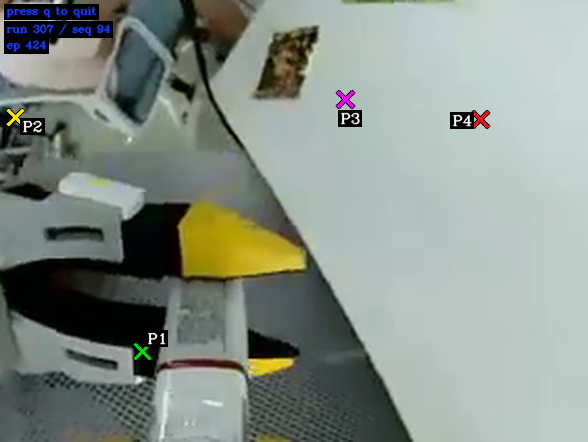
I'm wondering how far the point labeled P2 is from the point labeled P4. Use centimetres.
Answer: The distance is about 446.2 cm.
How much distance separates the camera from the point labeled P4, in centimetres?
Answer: Looks like 20.8 cm.
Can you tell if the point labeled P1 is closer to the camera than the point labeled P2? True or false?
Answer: True.
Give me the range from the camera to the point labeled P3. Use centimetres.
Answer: The camera is 28.5 cm from the point labeled P3.
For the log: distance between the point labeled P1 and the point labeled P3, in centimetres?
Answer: It's about 20.2 cm.
